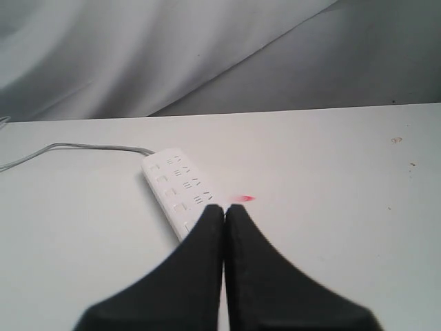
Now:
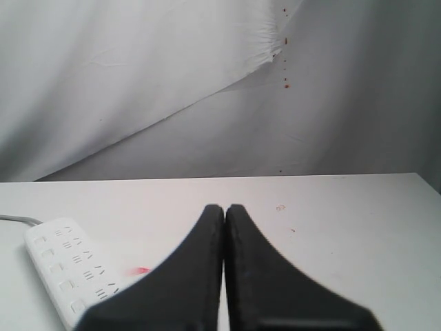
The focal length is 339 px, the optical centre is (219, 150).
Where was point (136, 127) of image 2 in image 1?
[232, 60]
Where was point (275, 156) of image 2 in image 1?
[387, 84]
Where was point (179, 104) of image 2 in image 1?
[276, 31]
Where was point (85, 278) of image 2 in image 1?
[196, 202]
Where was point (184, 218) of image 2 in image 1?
[284, 150]
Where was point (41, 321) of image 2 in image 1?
[161, 236]
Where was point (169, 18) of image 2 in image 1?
out of view
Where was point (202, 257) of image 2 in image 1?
on the gripper
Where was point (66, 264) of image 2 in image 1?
[178, 189]
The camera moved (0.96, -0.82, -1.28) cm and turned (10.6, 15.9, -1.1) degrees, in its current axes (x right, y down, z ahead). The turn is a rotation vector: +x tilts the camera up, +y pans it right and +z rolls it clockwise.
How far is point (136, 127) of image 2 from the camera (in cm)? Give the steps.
In image 1: (232, 60)
Lens distortion: small
With the camera's turn undone = (232, 60) rotated by (-10.6, -15.9, 1.1) degrees = (138, 123)
Disparity in y = 123 - 127 = -4 px, too small to triangulate
Estimated depth ~ 87.9 cm
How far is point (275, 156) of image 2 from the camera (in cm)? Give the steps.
In image 1: (387, 84)
Lens distortion: small
With the camera's turn undone = (387, 84) rotated by (-10.6, -15.9, 1.1) degrees = (280, 153)
Disparity in x = 280 - 275 = 5 px, too small to triangulate
Estimated depth ~ 90.1 cm
